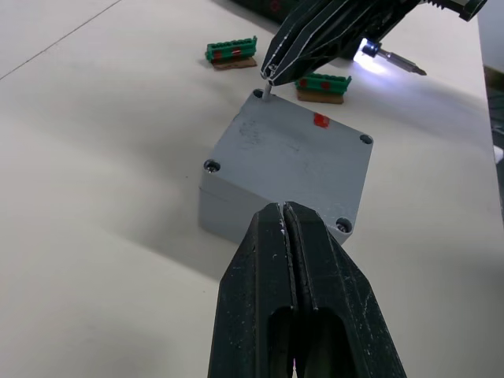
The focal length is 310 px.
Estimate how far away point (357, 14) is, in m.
0.14
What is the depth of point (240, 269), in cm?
6.4
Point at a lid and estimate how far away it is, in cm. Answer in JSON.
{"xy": [295, 145], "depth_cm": 15.4}
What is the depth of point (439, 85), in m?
0.31
